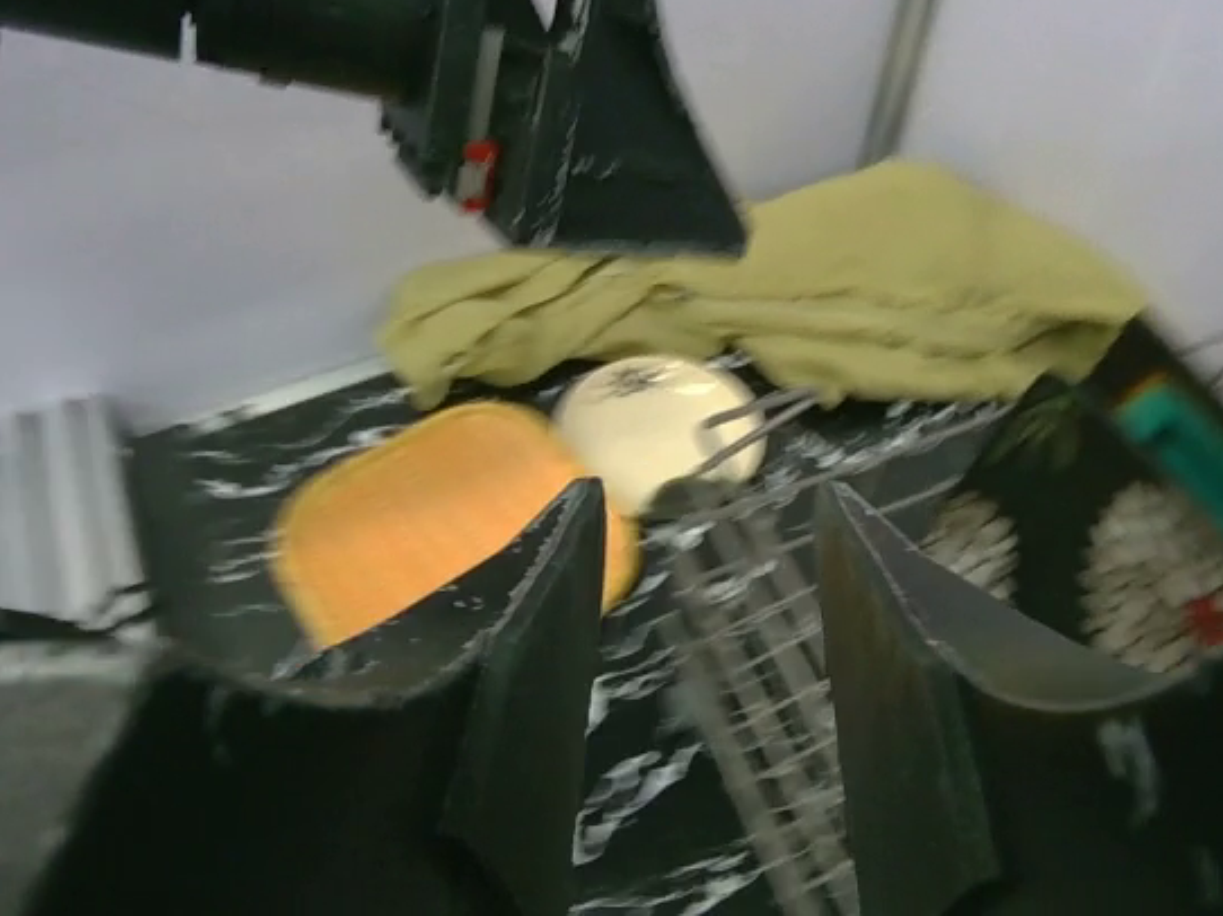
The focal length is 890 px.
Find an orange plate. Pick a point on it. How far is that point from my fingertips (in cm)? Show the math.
Where the fingertips would meet: pixel (709, 499), depth ~ 14.9 cm
Orange plate: pixel (391, 522), depth ~ 59.1 cm
Forward = object depth - fingertip depth = 59.1 - 14.9 = 44.2 cm
Right of the fingertips ~ -21.8 cm
Down from the fingertips ~ 7.3 cm
Straight-line distance = sqrt(forward**2 + right**2 + down**2) = sqrt(44.2**2 + (-21.8)**2 + 7.3**2) = 49.8 cm
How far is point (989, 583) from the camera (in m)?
0.524
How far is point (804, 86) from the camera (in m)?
0.814
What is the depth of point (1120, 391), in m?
0.468
